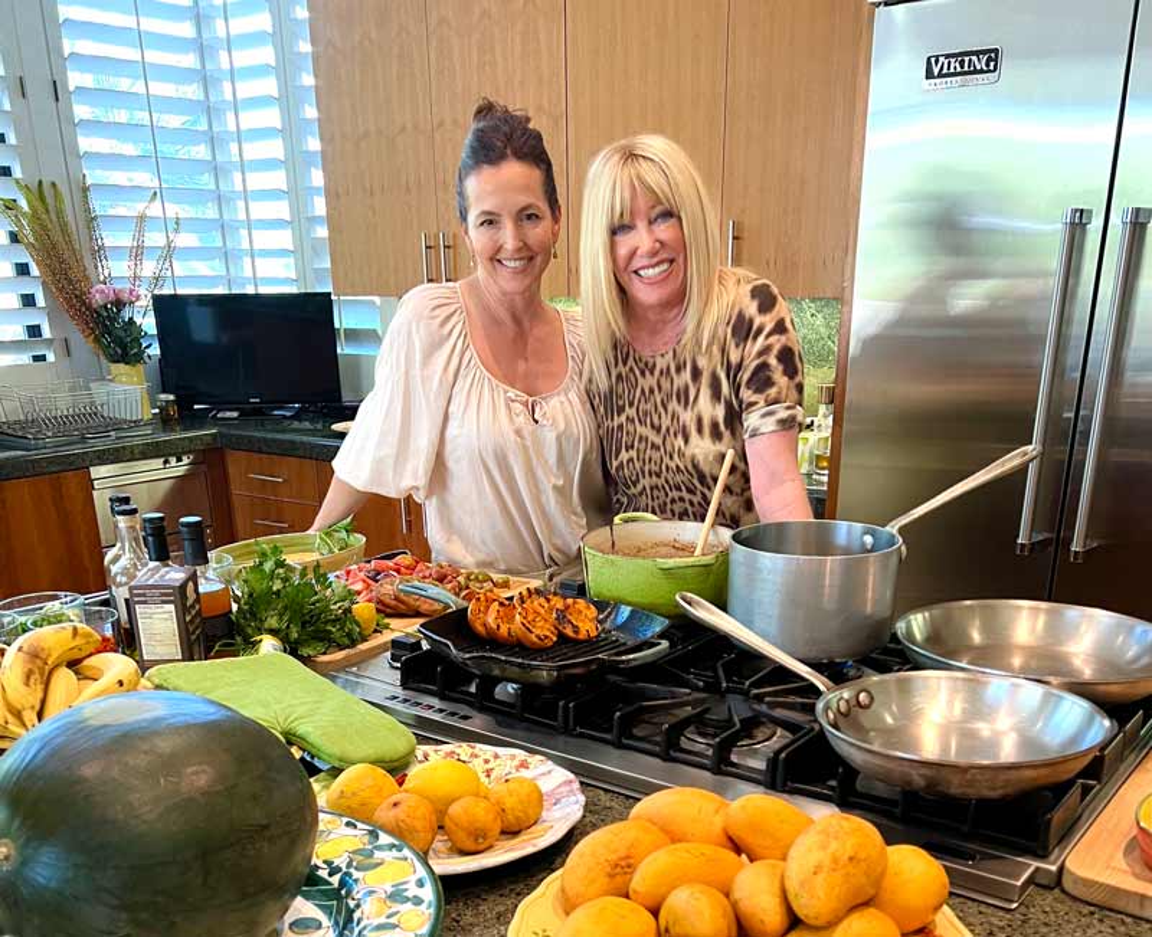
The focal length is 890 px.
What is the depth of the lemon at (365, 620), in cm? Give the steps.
Edges: (357, 601), (372, 636)
Actual size ≈ 5.8 cm
Size in pixels = √((372 - 357)² + (636 - 601)²) = 38 px
Depth = focal length · actual size / size in pixels = 890 · 5.8 / 38 = 135.8 cm
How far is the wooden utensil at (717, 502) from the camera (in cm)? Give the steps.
Edges: (733, 449), (698, 556)
Actual size ≈ 17.0 cm
Size in pixels = √((733 - 698)² + (556 - 449)²) = 113 px
Depth = focal length · actual size / size in pixels = 890 · 17.0 / 113 = 133.9 cm
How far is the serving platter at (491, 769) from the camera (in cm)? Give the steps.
Edges: (417, 748), (583, 814)
Actual size ≈ 17.5 cm
Size in pixels = √((583 - 417)² + (814 - 748)²) = 179 px
Depth = focal length · actual size / size in pixels = 890 · 17.5 / 179 = 87.0 cm
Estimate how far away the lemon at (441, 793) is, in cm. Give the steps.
Edges: (402, 785), (485, 791)
Actual size ≈ 7.8 cm
Size in pixels = √((485 - 402)² + (791 - 785)²) = 83 px
Depth = focal length · actual size / size in pixels = 890 · 7.8 / 83 = 83.6 cm
